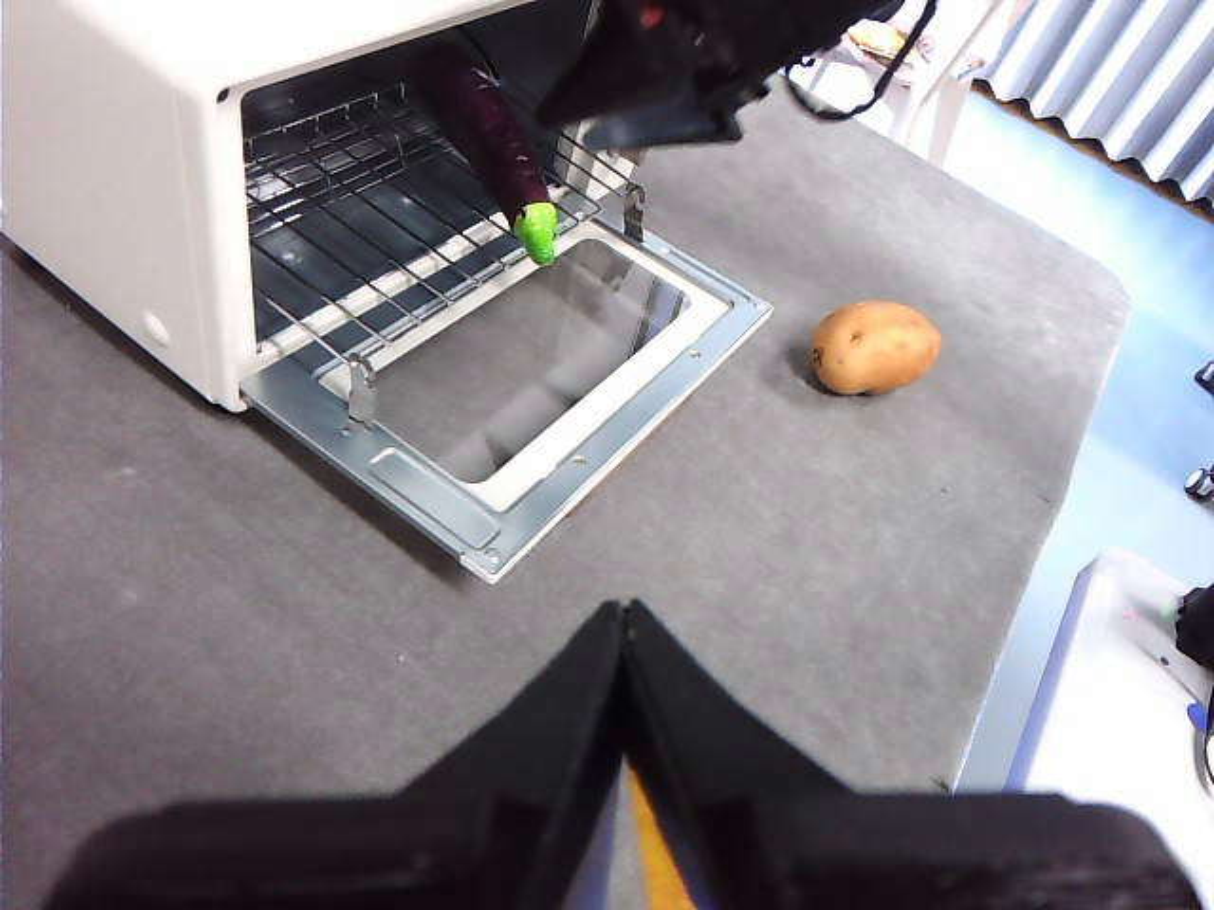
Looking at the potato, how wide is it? 0.060 m
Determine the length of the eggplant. 0.129 m
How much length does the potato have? 0.088 m
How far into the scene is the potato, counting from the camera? 0.570 m
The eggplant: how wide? 0.035 m
